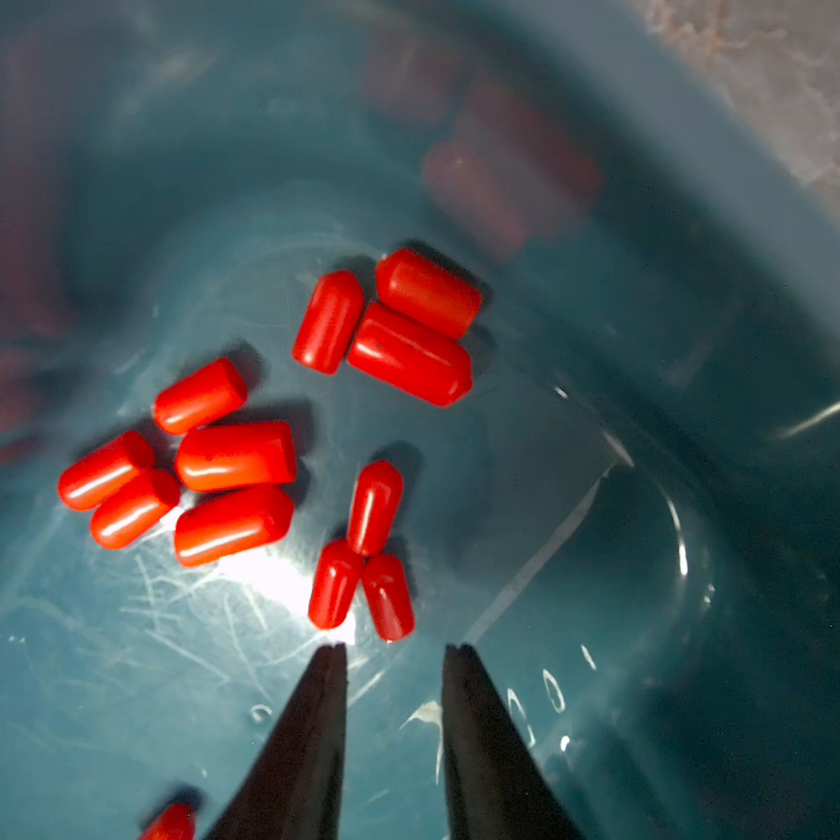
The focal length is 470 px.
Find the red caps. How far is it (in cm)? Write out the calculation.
Position in the image: (235, 458)
Edges: (175, 463), (295, 451)
Apparent size = sqrt((295 - 175)**2 + (463 - 451)**2) = 121 px
Physical size ~ 2.3 cm
Depth = focal length * physical size / apparent size = 470 * 2.3 / 121 = 8.9 cm
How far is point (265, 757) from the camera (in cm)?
6.9
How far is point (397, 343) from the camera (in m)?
0.089
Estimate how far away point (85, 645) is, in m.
0.112
